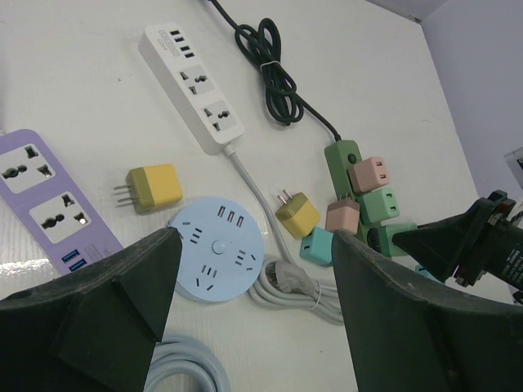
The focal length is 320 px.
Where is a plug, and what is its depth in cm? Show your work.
Pixel: (298, 216)
Opposite edges: (283, 223), (309, 200)
Span in pixels = √((309 - 283)² + (223 - 200)²) = 35 px
True span ≈ 4.4 cm
Depth = focal length · true span / span in pixels = 320 · 4.4 / 35 = 40.2 cm
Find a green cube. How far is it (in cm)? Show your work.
Pixel: (378, 204)
Opposite edges: (360, 211), (396, 200)
Span in pixels = √((396 - 360)² + (211 - 200)²) = 38 px
True span ≈ 4.8 cm
Depth = focal length · true span / span in pixels = 320 · 4.8 / 38 = 40.4 cm
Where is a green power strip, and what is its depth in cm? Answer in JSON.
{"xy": [341, 154], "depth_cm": 46.7}
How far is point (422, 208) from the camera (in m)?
0.58
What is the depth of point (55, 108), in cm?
30.9
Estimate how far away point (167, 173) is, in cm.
32.3
